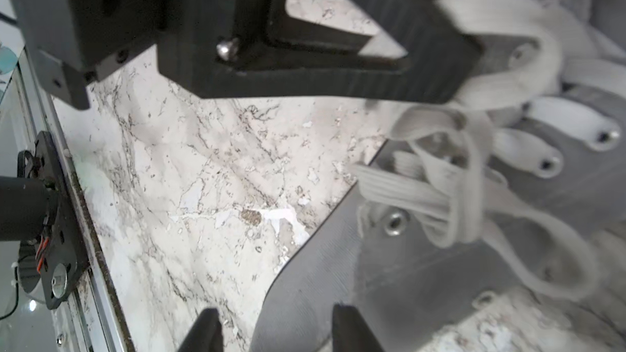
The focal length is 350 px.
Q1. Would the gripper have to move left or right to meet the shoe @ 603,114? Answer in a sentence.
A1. Horizontally, the shoe @ 603,114 is offset from the gripper to the right.

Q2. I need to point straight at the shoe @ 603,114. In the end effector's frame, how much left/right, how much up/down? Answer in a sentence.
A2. Aligning the claw with the shoe @ 603,114 in the gripper's frame takes 9.7 cm right and 4.8 cm up.

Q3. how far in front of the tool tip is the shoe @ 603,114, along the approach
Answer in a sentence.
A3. The shoe @ 603,114 lies ahead of the gripper tips, along the gripper axis, by 3.1 cm.

